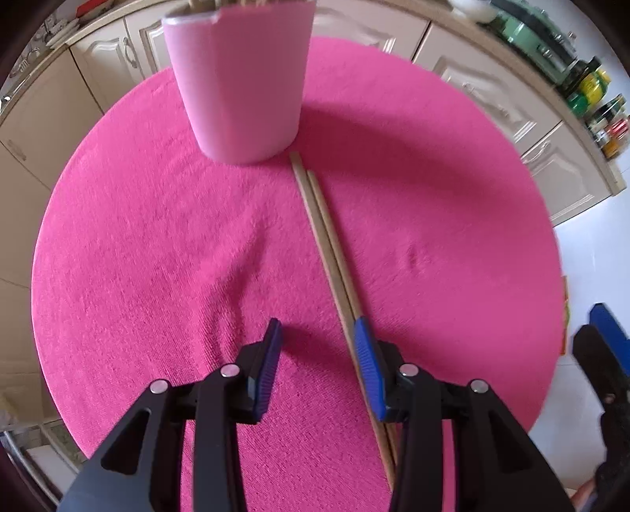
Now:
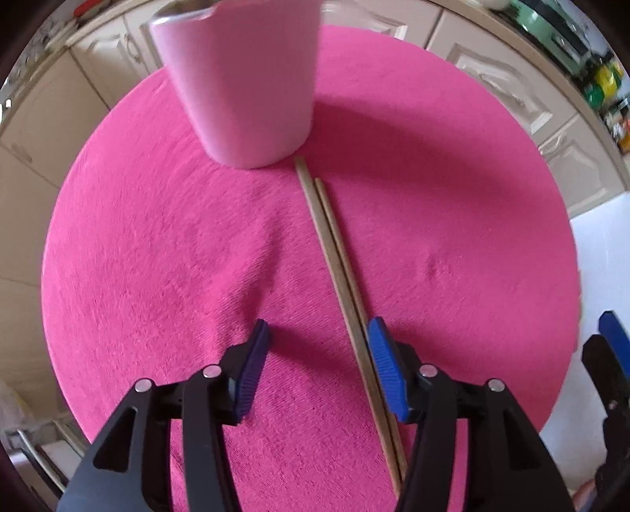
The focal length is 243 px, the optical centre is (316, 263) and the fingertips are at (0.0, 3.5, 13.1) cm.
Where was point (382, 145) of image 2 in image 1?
[366, 146]
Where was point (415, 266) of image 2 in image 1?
[397, 254]
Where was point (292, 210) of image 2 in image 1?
[278, 201]
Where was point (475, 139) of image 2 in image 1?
[457, 145]
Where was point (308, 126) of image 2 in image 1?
[297, 128]
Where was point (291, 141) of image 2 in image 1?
[281, 141]
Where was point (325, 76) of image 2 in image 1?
[315, 83]
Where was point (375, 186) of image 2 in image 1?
[358, 182]
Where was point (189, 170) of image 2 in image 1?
[183, 165]
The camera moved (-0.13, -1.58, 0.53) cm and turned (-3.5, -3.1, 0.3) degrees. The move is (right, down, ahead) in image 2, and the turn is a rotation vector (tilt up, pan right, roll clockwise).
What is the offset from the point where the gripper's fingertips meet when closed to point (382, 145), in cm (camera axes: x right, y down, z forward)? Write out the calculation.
Same point in image 1: (366, 146)
Lens distortion: significant, but it mostly cancels in the depth
With the camera's turn undone = (366, 146) rotated by (3.5, 3.1, -0.3) degrees = (381, 125)
Disparity in y = 125 - 145 = -20 px
Pixels from centre = 125 - 263 = -138 px
Depth = (focal length * move down - pixels from centre * move ahead) / disparity = (243 * (-1.58) - (-138) * 0.53) / (-20) = (-383.94 - (-73.14)) / (-20) = -310.8 / (-20) = 15.5 cm
Right of the camera: about 4.7 cm
Down from the camera: about -8.4 cm
From the fingertips = (right, down, depth) - fingertips = (4.7, -8.4, 15.5) - (0.0, 3.5, 13.1) = (4.7, -11.9, 2.4) cm
Is that point where the fingertips would close? no
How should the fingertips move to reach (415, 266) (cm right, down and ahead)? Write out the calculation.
Same point in image 1: (397, 254)
Lens distortion: small
With the camera's turn undone = (397, 254) rotated by (3.5, 3.1, -0.3) degrees = (412, 238)
Disparity in y = 238 - 266 = -28 px
Pixels from centre = 238 - 263 = -25 px
Depth = (focal length * move down - pixels from centre * move ahead) / disparity = (243 * (-1.58) - (-25) * 0.53) / (-28) = (-383.94 - (-13.25)) / (-28) = -370.69 / (-28) = 13.2 cm
Right of the camera: about 5.7 cm
Down from the camera: about 0.1 cm
From the fingertips = (right, down, depth) - fingertips = (5.7, 0.1, 13.2) - (0.0, 3.5, 13.1) = (5.7, -3.4, 0.1) cm
Is that point where the fingertips would close? no
